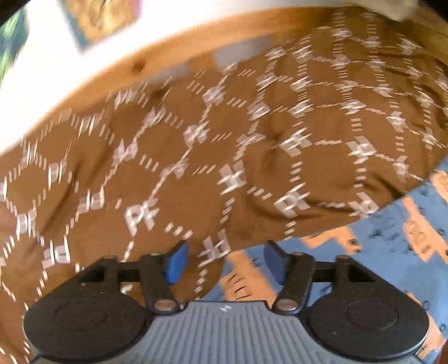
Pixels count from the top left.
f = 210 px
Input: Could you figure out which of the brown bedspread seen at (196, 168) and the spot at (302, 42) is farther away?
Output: the spot at (302, 42)
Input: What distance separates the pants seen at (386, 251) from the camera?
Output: ~15.6 cm
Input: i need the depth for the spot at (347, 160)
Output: ~19.2 cm
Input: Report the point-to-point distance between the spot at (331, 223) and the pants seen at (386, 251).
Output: ~6.9 cm
